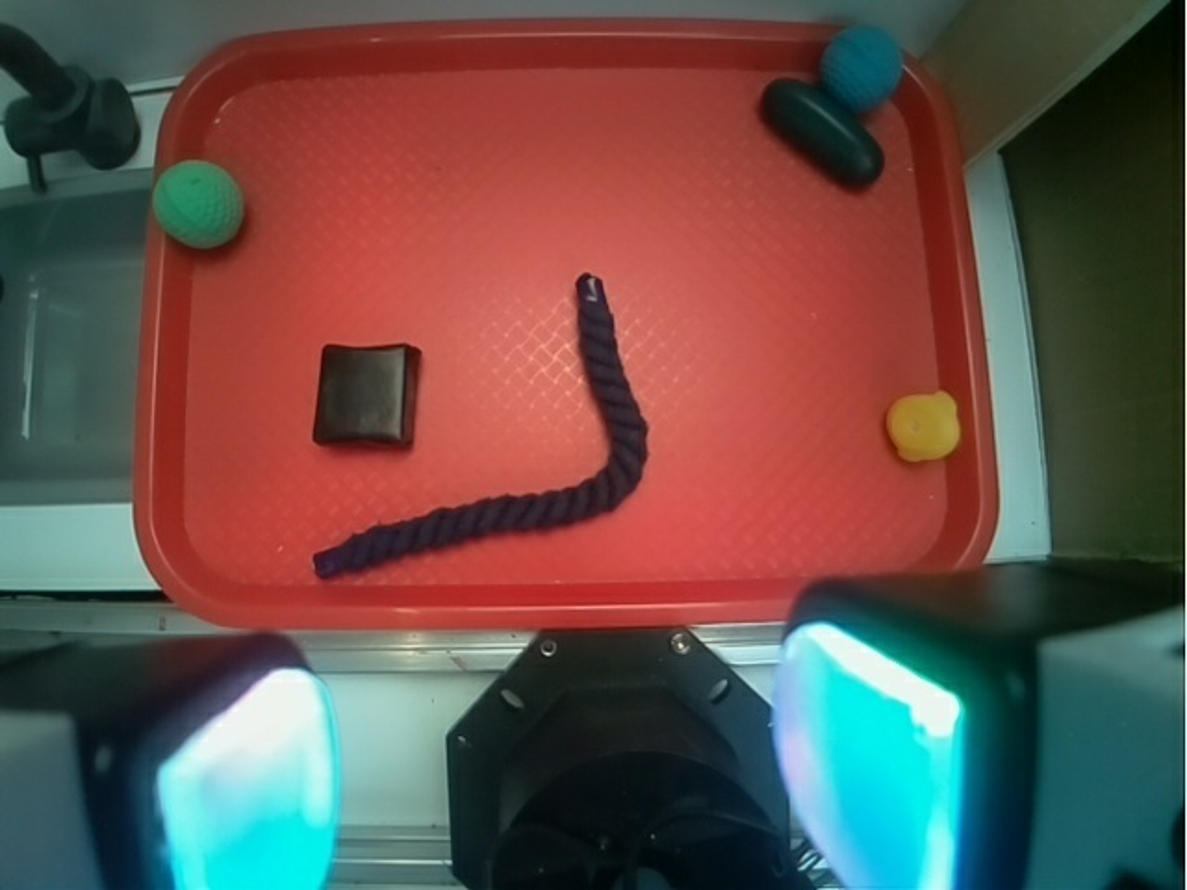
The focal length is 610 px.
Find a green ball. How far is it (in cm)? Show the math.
Position in the image: (197, 201)
Edges: (154, 205), (243, 205)
Apparent size = 243 − 154 = 89 px
True size ≈ 3.9 cm
Depth = focal length × true size / apparent size = 610 × 3.9 / 89 = 26.7 cm
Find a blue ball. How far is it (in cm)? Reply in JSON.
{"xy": [861, 67], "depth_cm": 29.1}
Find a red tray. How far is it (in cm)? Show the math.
Position in the image: (559, 75)
Edges: (141, 334), (979, 315)
Apparent size = √((979 − 141)² + (334 − 315)²) = 838 px
True size ≈ 40.5 cm
Depth = focal length × true size / apparent size = 610 × 40.5 / 838 = 29.5 cm
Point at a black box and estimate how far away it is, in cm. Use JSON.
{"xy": [366, 397], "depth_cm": 26.7}
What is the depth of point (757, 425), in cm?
29.3
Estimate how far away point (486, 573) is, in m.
0.28
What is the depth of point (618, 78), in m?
0.31
